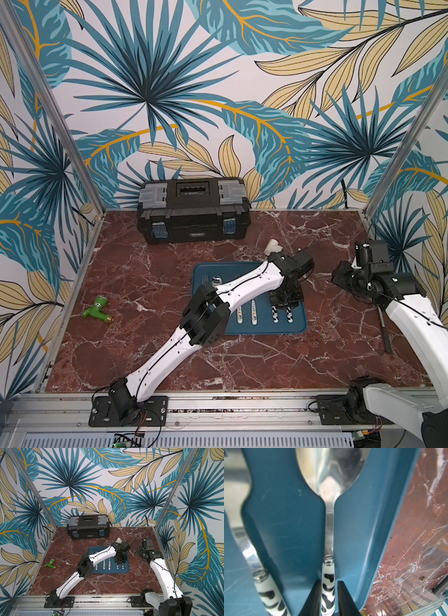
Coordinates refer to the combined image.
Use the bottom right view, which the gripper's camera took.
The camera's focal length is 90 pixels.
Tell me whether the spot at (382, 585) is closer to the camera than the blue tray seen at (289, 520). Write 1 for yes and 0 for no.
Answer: 0
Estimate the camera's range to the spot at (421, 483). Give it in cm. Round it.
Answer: 9 cm
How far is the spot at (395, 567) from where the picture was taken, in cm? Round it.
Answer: 15 cm
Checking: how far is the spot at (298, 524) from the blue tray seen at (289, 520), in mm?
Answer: 6 mm
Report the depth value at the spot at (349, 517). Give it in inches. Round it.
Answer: 3 in
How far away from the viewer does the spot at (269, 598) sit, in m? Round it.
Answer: 0.07 m
